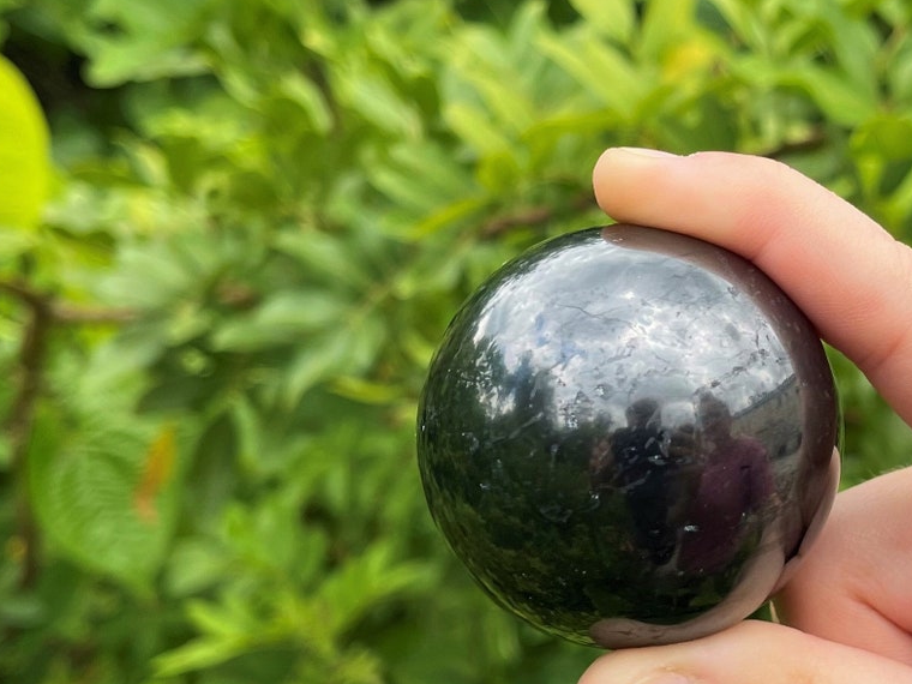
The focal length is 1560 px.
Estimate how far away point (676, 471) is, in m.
0.351
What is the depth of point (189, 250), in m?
0.530
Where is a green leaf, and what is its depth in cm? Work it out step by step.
Position in the image: (103, 495)
Opposite edges: (47, 413), (155, 569)
Span in the image = sqrt((155 - 47)^2 + (569 - 413)^2) = 190 px
True span: about 6.9 cm
Depth = focal length * true span / span in the image = 1560 * 6.9 / 190 = 56.7 cm
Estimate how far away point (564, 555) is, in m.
0.356
